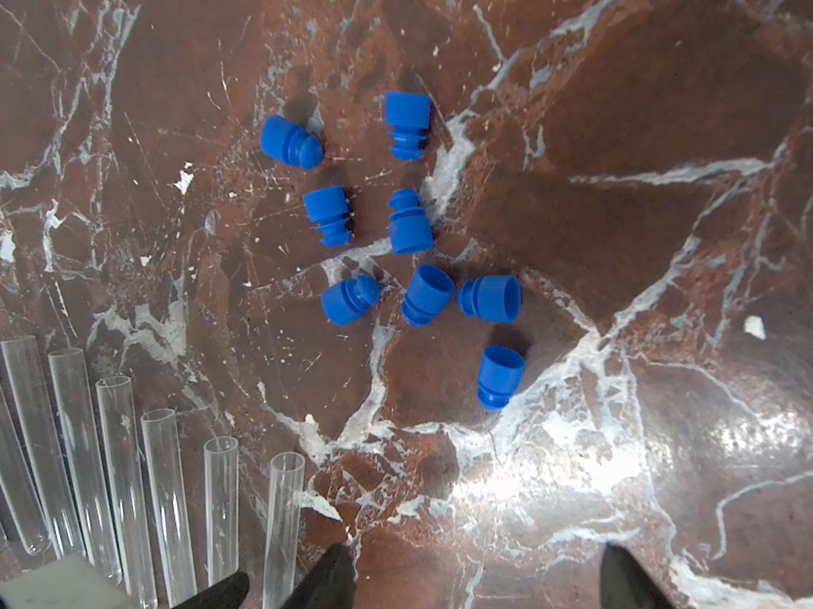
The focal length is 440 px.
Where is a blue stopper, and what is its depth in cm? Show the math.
Location: (429, 294)
Endpoints: (408, 321), (442, 271)
Apparent span = √((442 - 408)² + (321 - 271)²) = 60 px
Physical span ≈ 2.2 cm
Distance = focal length · physical span / apparent span = 440 · 2.2 / 60 = 16.1 cm
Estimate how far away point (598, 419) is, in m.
0.163
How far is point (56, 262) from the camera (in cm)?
25.3
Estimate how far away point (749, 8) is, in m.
0.125
